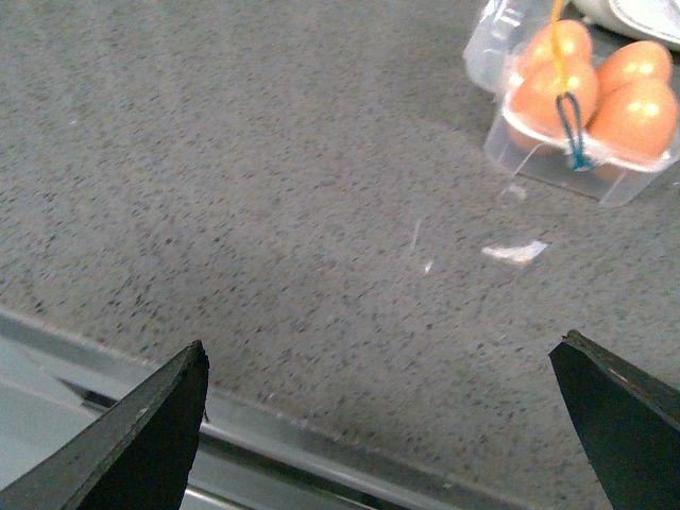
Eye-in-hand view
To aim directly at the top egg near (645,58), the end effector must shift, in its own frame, up.
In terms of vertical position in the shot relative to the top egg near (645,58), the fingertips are further down.
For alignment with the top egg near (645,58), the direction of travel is right.
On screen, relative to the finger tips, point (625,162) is higher.
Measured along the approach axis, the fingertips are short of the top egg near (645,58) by 19 cm.
